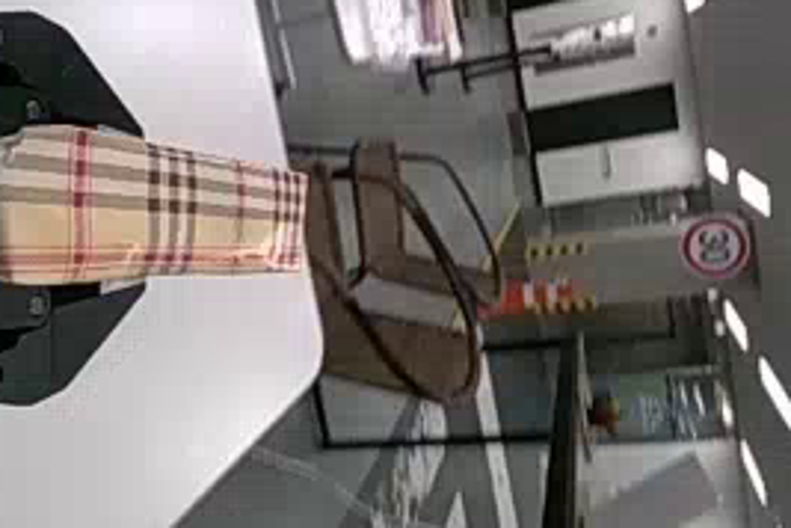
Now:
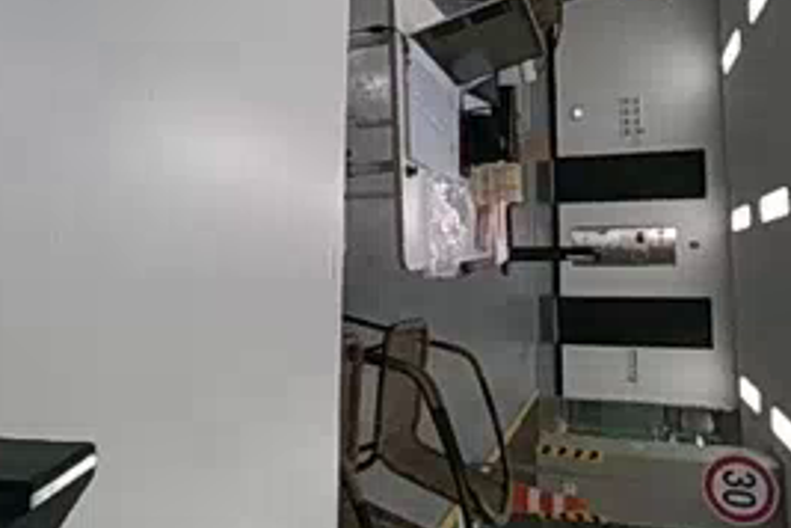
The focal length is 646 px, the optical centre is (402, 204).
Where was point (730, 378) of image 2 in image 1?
[697, 154]
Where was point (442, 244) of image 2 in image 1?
[387, 31]
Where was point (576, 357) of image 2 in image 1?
[550, 164]
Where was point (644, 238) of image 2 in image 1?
[601, 34]
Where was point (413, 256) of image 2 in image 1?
[356, 44]
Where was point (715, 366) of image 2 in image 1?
[683, 146]
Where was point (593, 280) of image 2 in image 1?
[557, 87]
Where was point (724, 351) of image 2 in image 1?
[690, 130]
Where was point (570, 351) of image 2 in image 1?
[544, 160]
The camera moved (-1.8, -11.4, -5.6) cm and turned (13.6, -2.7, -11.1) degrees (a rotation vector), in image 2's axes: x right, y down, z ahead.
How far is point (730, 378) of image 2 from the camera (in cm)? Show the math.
Same point in image 1: (697, 154)
Lens distortion: small
Without the rotation = (697, 154) rotated by (-13.6, 2.7, 11.1) degrees = (730, 372)
Parallax in y = 372 − 378 = -6 px, too small to triangulate
Depth ≈ 841.1 cm
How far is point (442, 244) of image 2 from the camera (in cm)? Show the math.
Same point in image 1: (387, 31)
Lens distortion: small
Without the rotation = (387, 31) rotated by (-13.6, 2.7, 11.1) degrees = (435, 191)
Parallax in y = 191 − 244 = -53 px
Pixels from centre = 191 − 204 = -13 px
Depth = (focal length × move down − pixels from centre × move ahead) / parallax = (646 × (-11.4) − (-13) × (-5.6)) / (-53) = (-7364.4 − 72.8) / (-53) = -7437.2 / (-53) = 140.3 cm
